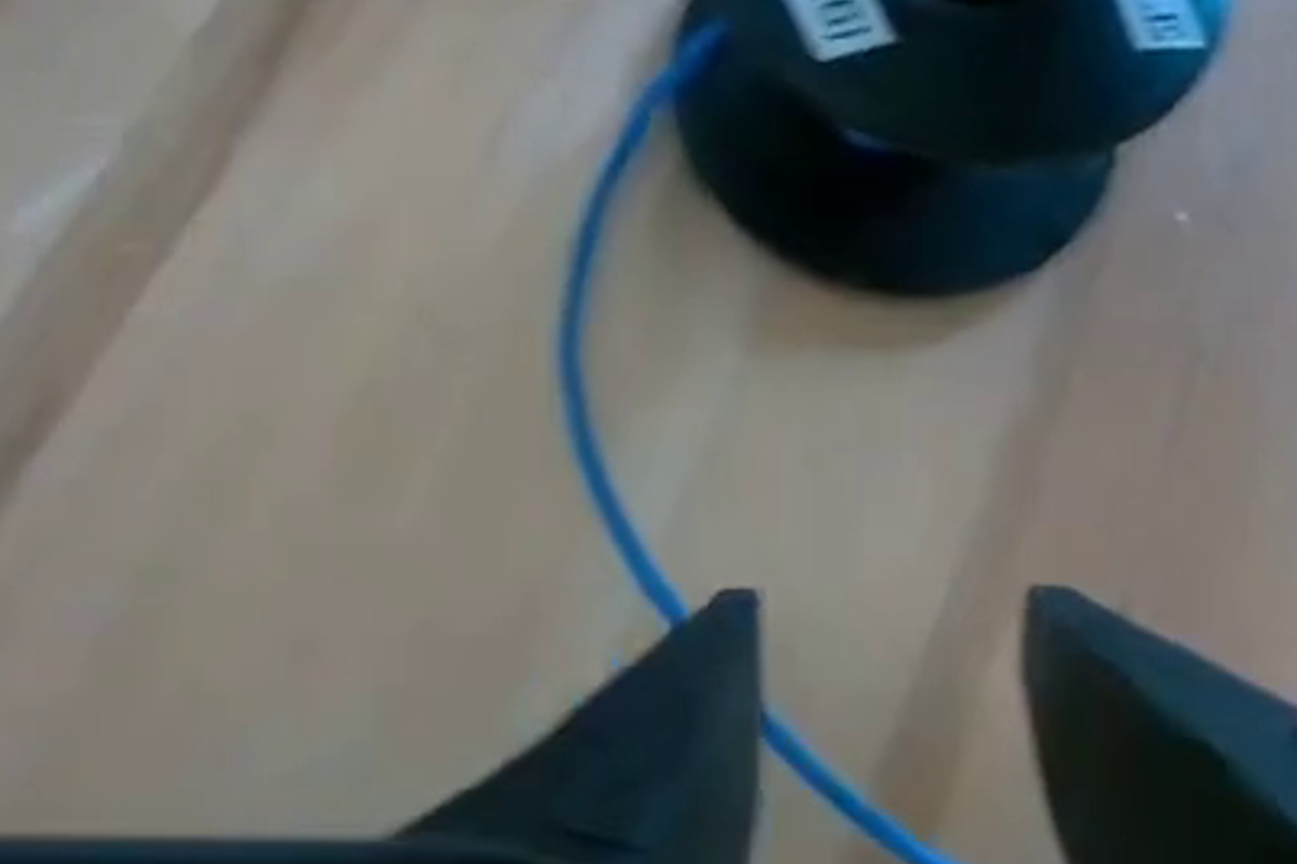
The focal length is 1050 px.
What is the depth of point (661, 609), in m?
0.135
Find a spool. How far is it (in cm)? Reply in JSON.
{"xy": [959, 88], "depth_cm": 12.4}
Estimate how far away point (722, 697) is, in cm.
7.8
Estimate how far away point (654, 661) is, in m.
0.083
